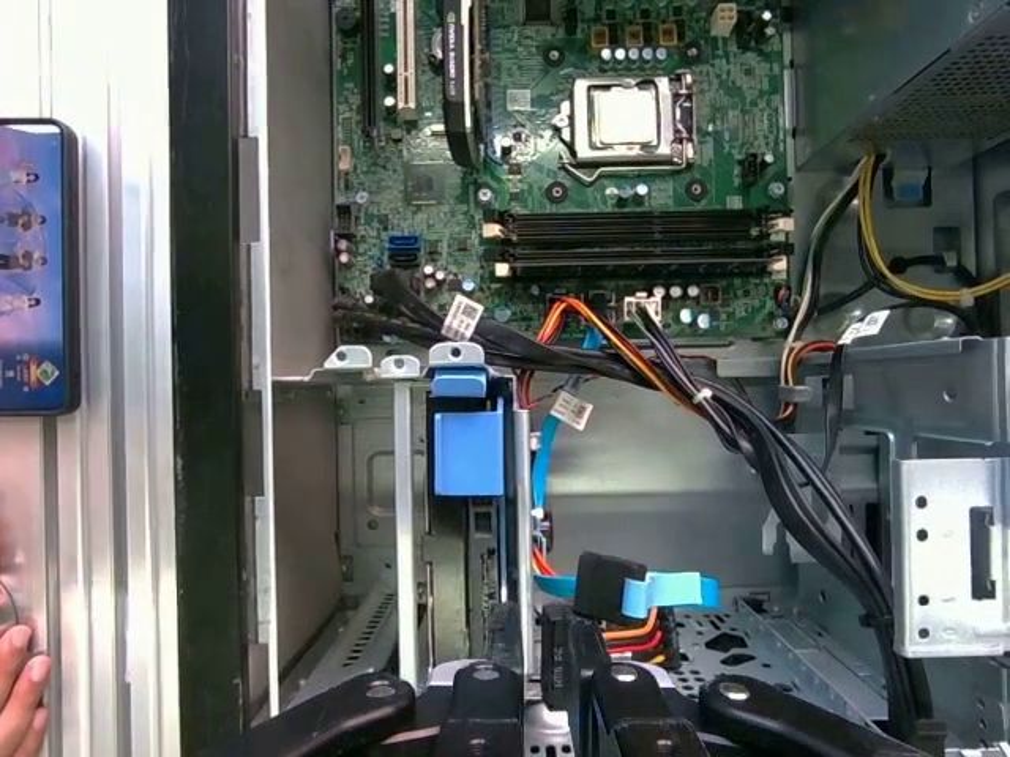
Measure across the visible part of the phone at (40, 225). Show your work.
Physical span ≈ 16.5 cm
Edge pixels: (40, 119), (40, 413)
Span in the image = 413 - 119 = 294 px
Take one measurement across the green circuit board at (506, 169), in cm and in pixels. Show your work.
Physical span ≈ 24.2 cm
Edge pixels: (336, 169), (786, 169)
Span in the image = 786 - 336 = 450 px
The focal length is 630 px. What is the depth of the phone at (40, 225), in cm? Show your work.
Depth = focal length × physical span / span in the image = 630 × 16.5 / 294 = 35.4 cm
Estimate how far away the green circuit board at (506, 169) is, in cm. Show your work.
Depth = focal length × physical span / span in the image = 630 × 24.2 / 450 = 33.9 cm
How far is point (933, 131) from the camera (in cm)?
29.2
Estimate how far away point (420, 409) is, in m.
0.202
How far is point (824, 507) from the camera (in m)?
0.248
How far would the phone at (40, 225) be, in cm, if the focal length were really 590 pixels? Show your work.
Depth = focal length × physical span / span in the image = 590 × 16.5 / 294 = 33.1 cm
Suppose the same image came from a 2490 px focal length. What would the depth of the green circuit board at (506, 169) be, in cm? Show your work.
Depth = focal length × physical span / span in the image = 2490 × 24.2 / 450 = 133.9 cm
